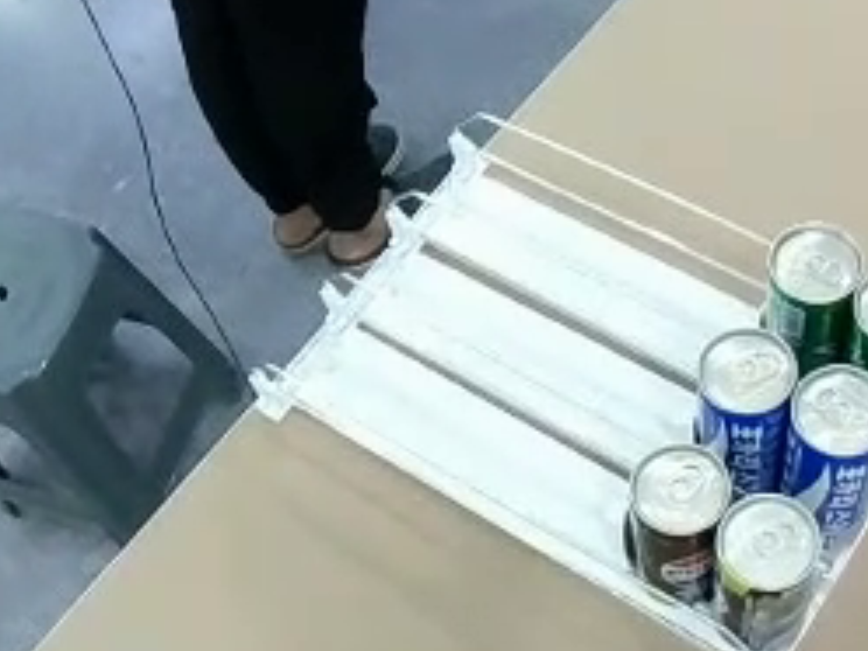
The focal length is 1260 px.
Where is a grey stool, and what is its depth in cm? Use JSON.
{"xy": [54, 344], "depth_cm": 150.4}
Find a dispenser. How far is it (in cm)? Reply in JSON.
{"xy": [477, 309], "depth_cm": 84.1}
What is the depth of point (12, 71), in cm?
242.4
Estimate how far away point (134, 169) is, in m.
2.212
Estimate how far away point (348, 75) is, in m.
1.606
